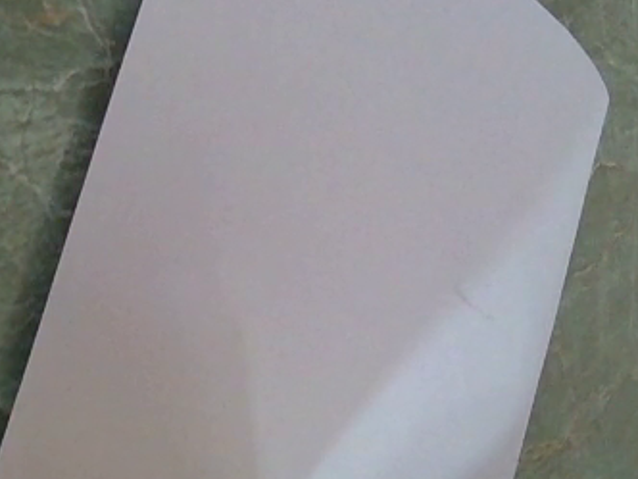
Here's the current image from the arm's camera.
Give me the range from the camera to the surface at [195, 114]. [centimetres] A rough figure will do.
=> About 9 centimetres from the camera.
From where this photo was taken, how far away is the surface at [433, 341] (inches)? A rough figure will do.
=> Estimated at 5 inches.
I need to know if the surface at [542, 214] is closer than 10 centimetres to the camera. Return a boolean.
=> false
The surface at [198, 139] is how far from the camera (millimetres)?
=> It's roughly 90 millimetres from the lens.
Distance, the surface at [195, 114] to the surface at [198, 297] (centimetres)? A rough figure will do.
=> ~2 centimetres
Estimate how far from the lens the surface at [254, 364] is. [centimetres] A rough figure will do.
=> The surface at [254, 364] sits about 10 centimetres away.
